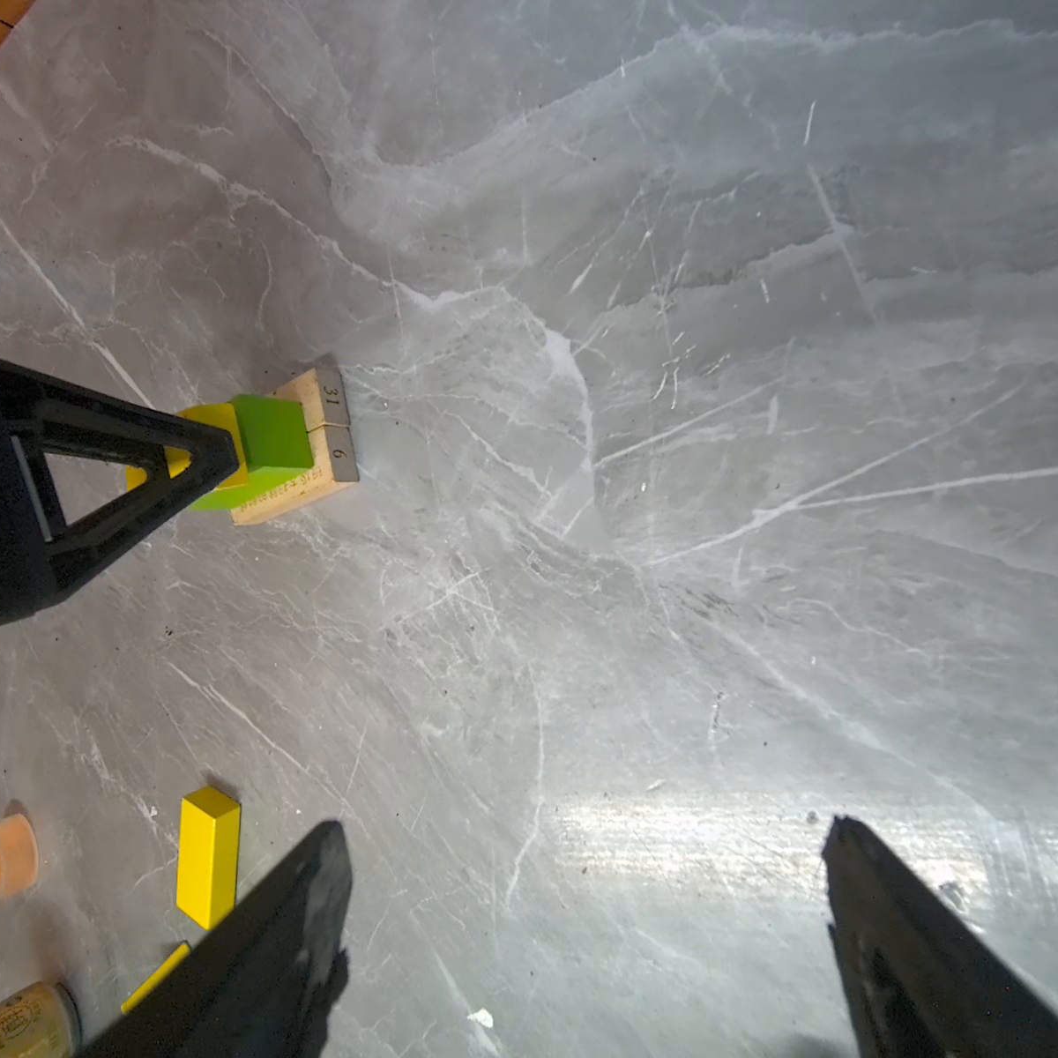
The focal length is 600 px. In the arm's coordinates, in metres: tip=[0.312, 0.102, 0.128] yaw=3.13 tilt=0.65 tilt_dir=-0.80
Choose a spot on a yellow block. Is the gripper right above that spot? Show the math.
Yellow block: at (211, 817)
Where the gripper would land: (748, 667)
Error right in the picture ≈ -0.276 m
Error up in the picture ≈ -0.104 m
Picture right, in the arm's axes = (cos(yaw), sin(yaw)) = (cos(3.13), sin(3.13)) = (-1.000, 0.012)
Picture up, in the arm's axes = (-sin(yaw), cos(yaw)) = (-0.012, -1.000)
Move = error right · picture right + error up · picture up = -0.276 · (-1.000, 0.012) + (-0.104) · (-0.012, -1.000) = (0.277, 0.101) m
New position = tip + move = (0.312, 0.102) + (0.277, 0.101) = (0.589, 0.203) m
Distance to move = √(0.277² + 0.101²) = 0.295 m
Lined up (within 0.02 m)? 0.295 ≥ 0.02, so no
